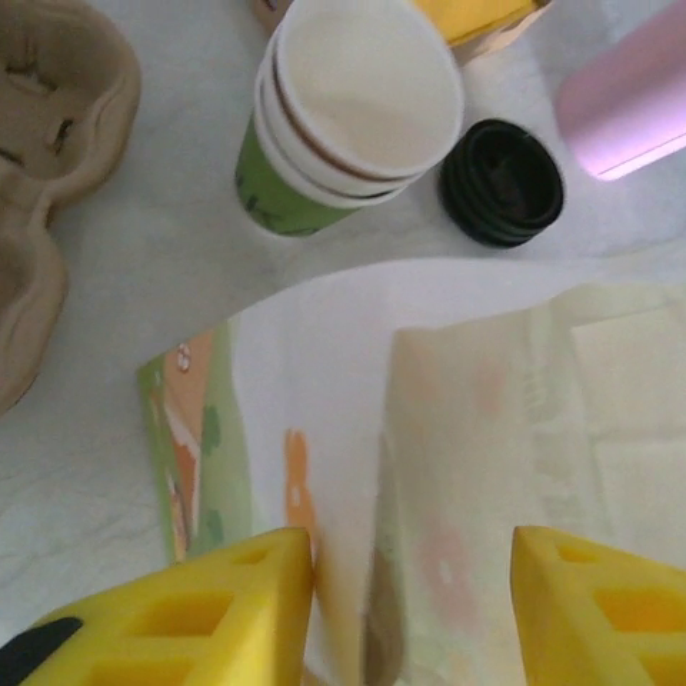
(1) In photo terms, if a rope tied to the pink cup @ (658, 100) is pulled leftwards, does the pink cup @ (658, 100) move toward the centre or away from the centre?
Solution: toward the centre
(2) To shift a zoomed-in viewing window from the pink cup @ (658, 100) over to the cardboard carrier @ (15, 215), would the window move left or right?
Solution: left
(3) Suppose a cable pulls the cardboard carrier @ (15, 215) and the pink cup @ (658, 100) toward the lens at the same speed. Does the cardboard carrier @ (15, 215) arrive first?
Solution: yes
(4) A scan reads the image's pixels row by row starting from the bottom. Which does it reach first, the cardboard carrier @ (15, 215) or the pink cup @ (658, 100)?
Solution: the cardboard carrier
